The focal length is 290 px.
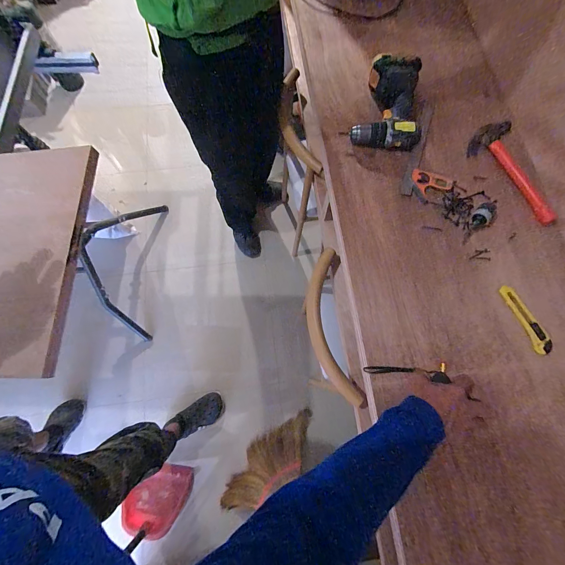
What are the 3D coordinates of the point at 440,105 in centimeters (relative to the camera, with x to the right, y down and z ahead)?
(38.6, -43.1, 71.2)

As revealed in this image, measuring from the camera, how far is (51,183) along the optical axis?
1.465 ft

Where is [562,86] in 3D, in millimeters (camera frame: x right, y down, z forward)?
(600, -421, 626)

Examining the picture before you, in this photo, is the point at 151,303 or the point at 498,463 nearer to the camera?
the point at 498,463

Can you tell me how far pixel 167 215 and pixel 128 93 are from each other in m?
0.960

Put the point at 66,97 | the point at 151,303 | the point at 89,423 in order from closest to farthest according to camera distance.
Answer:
the point at 89,423 → the point at 151,303 → the point at 66,97

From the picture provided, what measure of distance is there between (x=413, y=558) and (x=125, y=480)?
0.579 meters

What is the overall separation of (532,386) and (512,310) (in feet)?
0.488

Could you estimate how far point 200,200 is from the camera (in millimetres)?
1632

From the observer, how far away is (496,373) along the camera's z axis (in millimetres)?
577

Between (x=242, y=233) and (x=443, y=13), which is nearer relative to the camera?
(x=443, y=13)

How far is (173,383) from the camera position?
4.496 feet

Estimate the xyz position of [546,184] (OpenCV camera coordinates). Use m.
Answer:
(0.607, -0.226, 0.671)

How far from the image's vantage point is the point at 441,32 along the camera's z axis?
77.8cm

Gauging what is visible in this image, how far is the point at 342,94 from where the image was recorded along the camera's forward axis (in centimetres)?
79.3

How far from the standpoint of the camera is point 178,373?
1.392 metres

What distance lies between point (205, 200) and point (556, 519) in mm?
1678

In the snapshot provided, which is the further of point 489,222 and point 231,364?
point 231,364

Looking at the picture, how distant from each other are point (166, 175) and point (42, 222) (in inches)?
54.19

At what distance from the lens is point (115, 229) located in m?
1.450

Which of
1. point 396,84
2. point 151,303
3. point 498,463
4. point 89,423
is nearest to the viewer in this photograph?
point 498,463

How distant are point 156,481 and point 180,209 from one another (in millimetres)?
1239

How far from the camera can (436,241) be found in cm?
66.1
